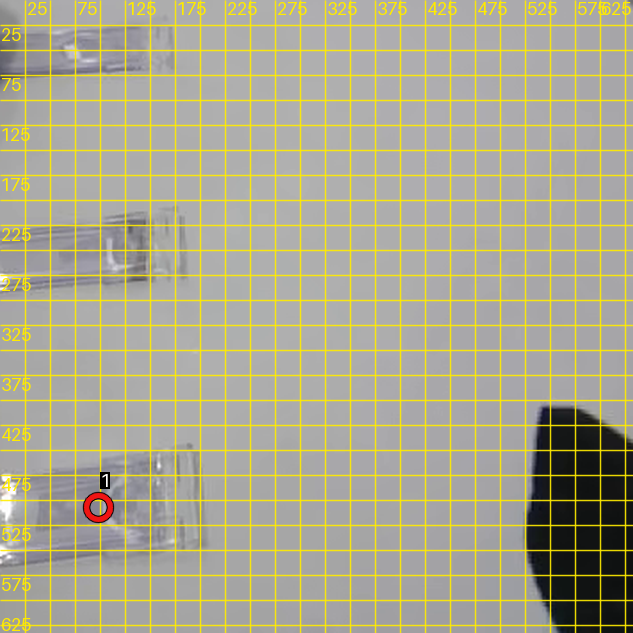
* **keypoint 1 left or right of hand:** Left.
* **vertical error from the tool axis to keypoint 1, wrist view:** Down by 121 millimeters.
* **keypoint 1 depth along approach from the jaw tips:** 155 millimeters.
